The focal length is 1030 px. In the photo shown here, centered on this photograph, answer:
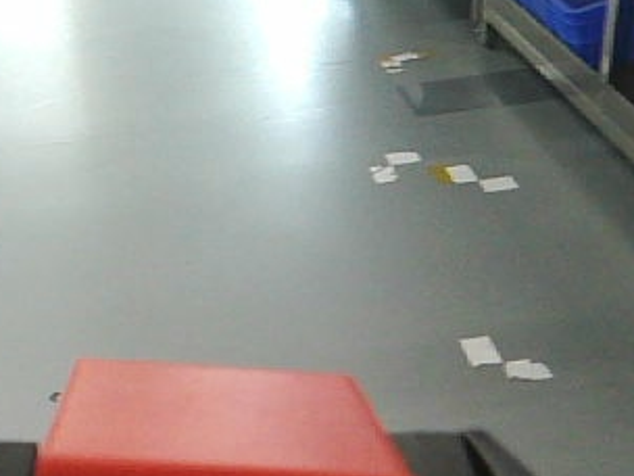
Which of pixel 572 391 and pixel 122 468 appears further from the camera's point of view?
pixel 572 391

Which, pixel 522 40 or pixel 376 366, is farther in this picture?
pixel 522 40

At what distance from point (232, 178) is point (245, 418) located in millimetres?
2068

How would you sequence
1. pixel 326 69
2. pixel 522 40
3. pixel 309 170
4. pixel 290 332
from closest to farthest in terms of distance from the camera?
pixel 290 332 → pixel 309 170 → pixel 522 40 → pixel 326 69

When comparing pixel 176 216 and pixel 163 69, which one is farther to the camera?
pixel 163 69

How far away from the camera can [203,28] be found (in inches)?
112.47

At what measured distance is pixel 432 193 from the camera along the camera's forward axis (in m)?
2.08

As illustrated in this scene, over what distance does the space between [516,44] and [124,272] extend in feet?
3.67

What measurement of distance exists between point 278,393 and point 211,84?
248.8 cm

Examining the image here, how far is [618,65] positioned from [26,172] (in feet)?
4.02

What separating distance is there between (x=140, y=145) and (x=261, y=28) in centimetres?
70.1

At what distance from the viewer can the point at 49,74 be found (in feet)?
8.67

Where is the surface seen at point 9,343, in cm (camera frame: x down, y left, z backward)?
(18.0, 52.1, -170.6)

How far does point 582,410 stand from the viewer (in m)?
1.56

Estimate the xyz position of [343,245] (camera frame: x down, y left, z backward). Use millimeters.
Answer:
(14, -47, -1935)

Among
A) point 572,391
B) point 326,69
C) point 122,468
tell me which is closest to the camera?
point 122,468

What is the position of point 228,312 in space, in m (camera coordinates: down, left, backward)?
(0.129, 0.153, -1.774)

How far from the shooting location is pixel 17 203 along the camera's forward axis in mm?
2094

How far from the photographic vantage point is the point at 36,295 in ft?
5.98

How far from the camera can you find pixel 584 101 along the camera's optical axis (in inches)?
84.29

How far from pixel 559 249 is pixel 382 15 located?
1181mm

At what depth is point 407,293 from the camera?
180.9 centimetres

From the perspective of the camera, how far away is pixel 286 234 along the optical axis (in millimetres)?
1966
